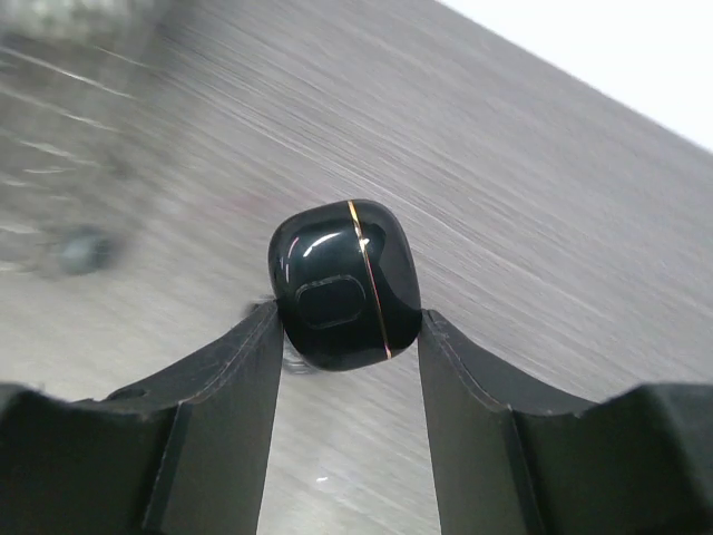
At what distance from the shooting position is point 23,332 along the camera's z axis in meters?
0.306

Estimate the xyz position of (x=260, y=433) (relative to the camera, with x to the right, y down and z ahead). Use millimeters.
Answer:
(-25, 41, 109)

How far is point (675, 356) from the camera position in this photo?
1.156 ft

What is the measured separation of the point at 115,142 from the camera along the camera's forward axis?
34.9cm

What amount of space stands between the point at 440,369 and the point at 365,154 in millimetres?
291

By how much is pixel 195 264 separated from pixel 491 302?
23.3 cm

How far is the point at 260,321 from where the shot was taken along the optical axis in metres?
0.124

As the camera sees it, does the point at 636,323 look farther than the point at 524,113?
No

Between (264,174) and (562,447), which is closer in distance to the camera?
(562,447)

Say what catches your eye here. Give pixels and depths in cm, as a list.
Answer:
- glossy black charging case (345, 283): 12.7 cm

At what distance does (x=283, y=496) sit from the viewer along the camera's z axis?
0.970 feet

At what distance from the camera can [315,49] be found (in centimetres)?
39.4

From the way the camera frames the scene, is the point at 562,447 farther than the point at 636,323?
No

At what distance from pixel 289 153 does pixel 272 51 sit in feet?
0.338

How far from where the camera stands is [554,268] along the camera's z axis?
362 millimetres

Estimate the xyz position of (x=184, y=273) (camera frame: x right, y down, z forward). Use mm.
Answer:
(-131, 5, 329)

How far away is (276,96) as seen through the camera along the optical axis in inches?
14.85

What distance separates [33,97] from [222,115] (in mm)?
146
